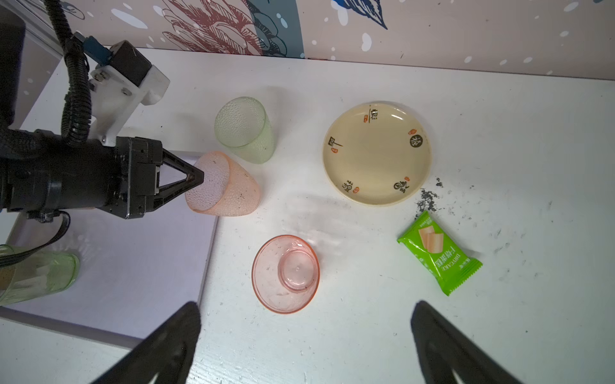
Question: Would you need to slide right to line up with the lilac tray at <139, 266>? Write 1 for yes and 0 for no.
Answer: 0

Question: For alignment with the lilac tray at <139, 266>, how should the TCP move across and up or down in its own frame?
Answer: Left by 256 mm and down by 164 mm.

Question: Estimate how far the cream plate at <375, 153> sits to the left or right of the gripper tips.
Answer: Right by 108 mm.

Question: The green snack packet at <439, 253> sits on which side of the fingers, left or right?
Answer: Right.

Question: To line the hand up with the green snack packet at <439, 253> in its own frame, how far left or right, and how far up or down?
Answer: Right by 163 mm and down by 96 mm.

